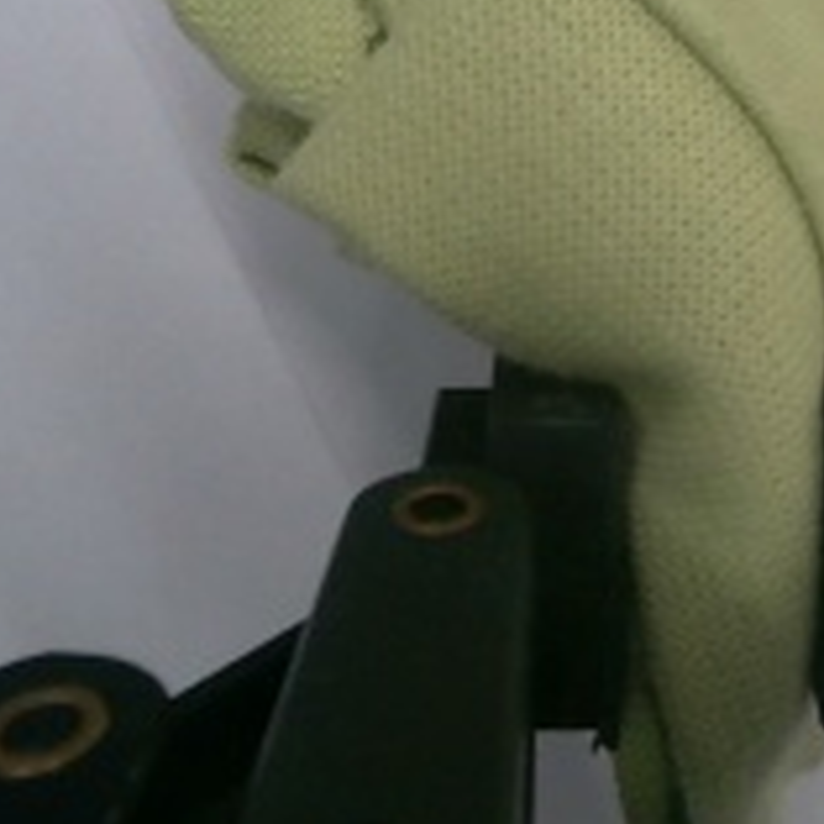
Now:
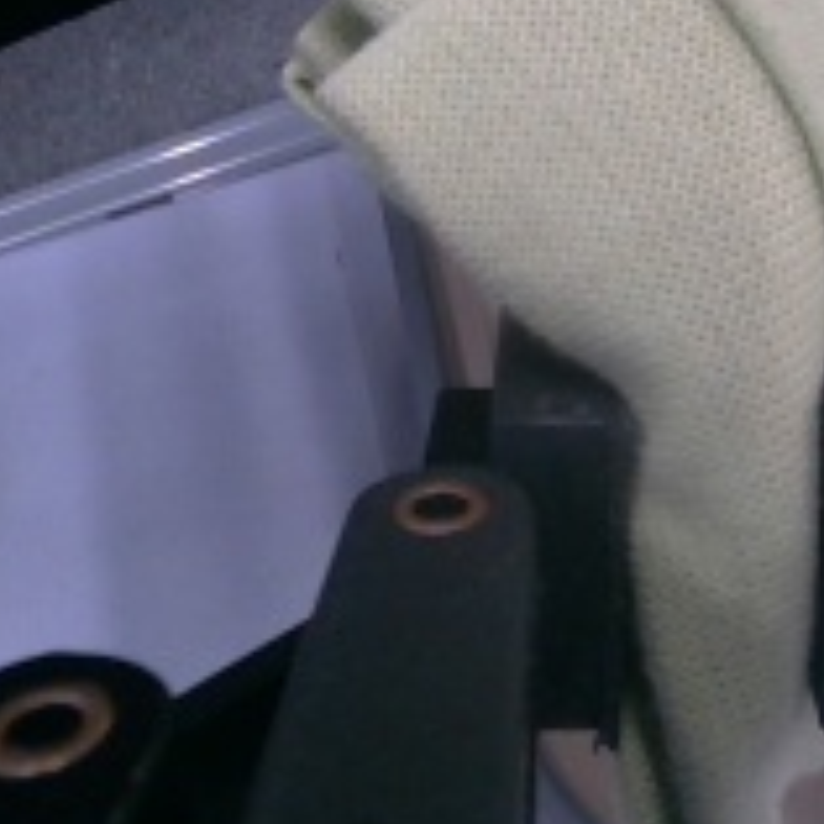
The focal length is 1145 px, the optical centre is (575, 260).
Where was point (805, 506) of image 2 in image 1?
moved
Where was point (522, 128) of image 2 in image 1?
moved
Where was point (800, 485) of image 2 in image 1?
moved
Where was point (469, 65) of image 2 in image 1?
moved
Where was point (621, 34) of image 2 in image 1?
moved
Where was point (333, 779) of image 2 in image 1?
on the gripper
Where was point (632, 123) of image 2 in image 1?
moved
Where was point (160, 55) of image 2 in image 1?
out of view
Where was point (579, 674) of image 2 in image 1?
on the gripper
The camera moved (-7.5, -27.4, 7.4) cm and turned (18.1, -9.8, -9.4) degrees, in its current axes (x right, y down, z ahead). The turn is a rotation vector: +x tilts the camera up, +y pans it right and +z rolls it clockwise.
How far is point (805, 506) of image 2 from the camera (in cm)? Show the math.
Same point in image 1: it moved, so can't triangulate
Depth by eye: about 8.3 cm
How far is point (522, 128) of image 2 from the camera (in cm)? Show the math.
Same point in image 1: it moved, so can't triangulate
Depth by eye: about 7.7 cm
